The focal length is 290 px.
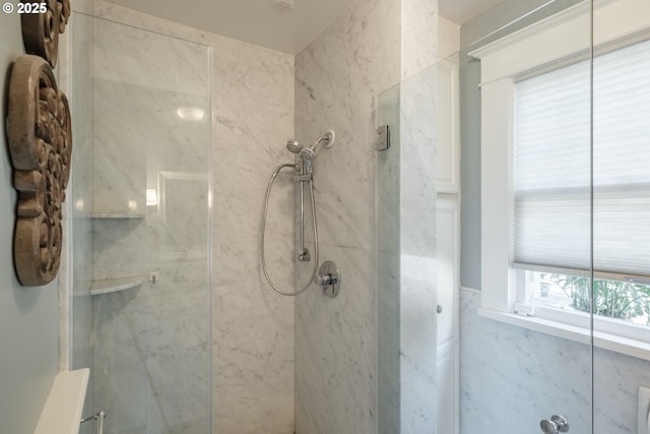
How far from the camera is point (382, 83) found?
1297mm

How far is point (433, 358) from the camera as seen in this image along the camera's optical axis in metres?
1.27

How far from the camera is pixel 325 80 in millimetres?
1658

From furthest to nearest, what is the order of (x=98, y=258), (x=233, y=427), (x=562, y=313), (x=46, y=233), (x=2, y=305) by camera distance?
(x=233, y=427) > (x=98, y=258) > (x=562, y=313) > (x=46, y=233) > (x=2, y=305)

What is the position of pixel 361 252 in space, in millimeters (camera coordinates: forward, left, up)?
(1425, -177, -174)

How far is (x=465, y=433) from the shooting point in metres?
1.24

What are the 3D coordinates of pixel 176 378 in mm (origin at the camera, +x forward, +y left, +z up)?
(1375, 704, -764)

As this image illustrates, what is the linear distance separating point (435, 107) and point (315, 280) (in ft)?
3.68

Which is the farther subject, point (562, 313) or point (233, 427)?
point (233, 427)

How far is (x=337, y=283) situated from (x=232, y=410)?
3.47ft

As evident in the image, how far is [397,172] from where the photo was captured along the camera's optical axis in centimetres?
127

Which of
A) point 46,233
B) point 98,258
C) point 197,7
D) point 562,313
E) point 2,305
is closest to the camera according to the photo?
point 2,305

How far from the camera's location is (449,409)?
125 cm

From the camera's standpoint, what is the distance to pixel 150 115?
4.17 ft

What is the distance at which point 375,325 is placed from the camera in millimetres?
1342

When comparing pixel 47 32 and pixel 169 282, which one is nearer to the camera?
pixel 47 32

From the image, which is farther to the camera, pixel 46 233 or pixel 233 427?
pixel 233 427

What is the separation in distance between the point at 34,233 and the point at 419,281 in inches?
48.0

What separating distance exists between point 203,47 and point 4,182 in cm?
119

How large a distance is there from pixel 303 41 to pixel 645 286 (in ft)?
6.68

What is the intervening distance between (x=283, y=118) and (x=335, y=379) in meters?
1.63

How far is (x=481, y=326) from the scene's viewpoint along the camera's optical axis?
1201 millimetres

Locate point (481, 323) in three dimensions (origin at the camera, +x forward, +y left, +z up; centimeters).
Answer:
(120, -65, -44)
